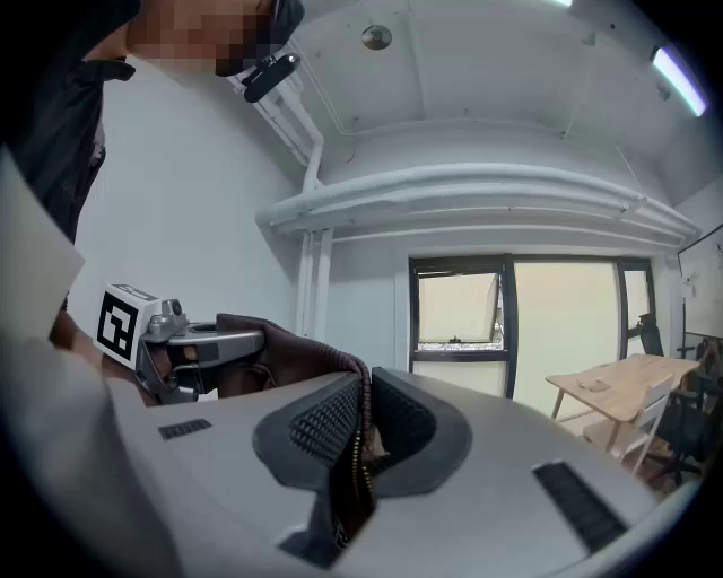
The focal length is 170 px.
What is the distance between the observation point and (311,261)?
139.9cm

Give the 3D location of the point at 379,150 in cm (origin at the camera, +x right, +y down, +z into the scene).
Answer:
(15.1, -139.2, 145.1)

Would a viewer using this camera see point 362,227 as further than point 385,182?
Yes

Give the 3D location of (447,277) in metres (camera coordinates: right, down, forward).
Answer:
(0.778, -0.103, 1.490)

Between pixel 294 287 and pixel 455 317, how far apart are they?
170.0 centimetres

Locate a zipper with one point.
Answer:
(357, 452)

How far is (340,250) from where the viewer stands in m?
1.571

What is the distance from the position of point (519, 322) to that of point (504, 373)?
483mm

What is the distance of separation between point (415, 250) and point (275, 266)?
124.9 centimetres

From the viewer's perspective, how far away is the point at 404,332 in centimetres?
126.3

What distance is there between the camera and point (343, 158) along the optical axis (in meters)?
1.561

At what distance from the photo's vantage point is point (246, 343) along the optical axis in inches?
6.09

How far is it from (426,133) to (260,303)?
89.14 inches

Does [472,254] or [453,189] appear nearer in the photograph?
[453,189]

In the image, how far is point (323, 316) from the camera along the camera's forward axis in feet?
4.303

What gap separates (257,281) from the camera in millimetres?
1271

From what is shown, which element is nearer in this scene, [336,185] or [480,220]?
[336,185]

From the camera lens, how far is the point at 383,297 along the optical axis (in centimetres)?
136.9
